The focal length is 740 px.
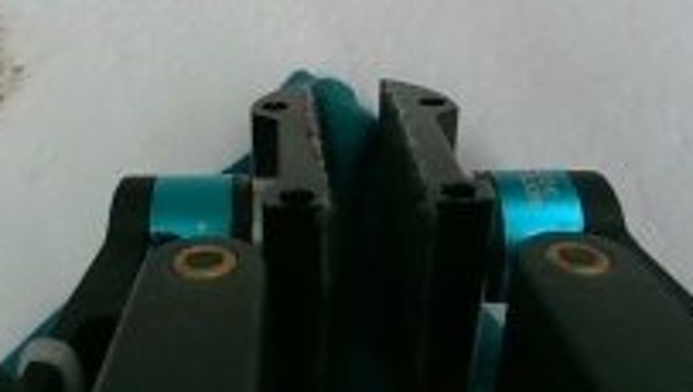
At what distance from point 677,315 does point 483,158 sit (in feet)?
0.151

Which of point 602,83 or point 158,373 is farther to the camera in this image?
point 602,83

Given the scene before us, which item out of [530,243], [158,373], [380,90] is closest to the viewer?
[158,373]

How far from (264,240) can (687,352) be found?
43 mm

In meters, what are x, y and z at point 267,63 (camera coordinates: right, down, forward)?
(-0.014, -0.023, 0.126)

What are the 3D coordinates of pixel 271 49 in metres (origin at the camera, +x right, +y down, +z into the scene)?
(-0.013, -0.025, 0.126)

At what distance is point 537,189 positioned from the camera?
93 mm

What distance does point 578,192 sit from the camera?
9.2cm

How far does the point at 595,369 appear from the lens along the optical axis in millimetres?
65

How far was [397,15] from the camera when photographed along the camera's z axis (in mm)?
125

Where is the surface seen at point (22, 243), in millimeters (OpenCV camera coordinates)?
(-54, 8, 120)

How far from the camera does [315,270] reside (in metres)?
0.085

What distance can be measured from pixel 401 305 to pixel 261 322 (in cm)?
3.3

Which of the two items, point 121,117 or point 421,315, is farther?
point 121,117

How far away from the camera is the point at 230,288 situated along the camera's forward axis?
0.240ft

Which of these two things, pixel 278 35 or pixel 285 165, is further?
pixel 278 35

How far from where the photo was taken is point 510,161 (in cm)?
11.3

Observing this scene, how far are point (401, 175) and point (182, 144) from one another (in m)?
0.043

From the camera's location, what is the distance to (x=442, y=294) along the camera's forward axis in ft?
0.295

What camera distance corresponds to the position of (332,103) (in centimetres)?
10.9

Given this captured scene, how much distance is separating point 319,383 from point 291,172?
27 millimetres

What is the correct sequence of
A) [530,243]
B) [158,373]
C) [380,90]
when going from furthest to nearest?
[380,90]
[530,243]
[158,373]

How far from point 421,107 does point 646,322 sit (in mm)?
42
